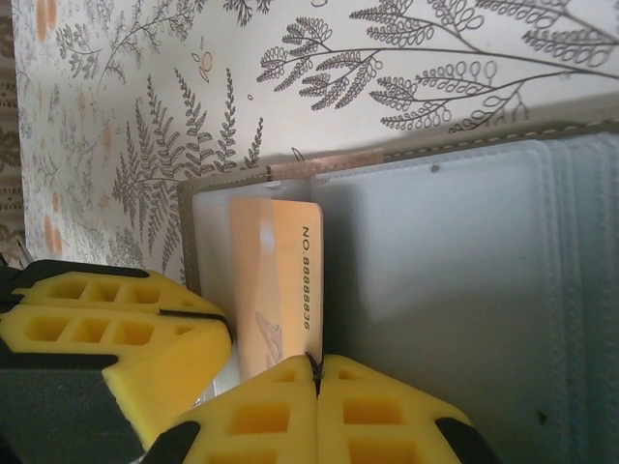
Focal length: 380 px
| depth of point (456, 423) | 60 millimetres |
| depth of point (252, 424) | 71 millimetres |
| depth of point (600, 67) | 64 millimetres |
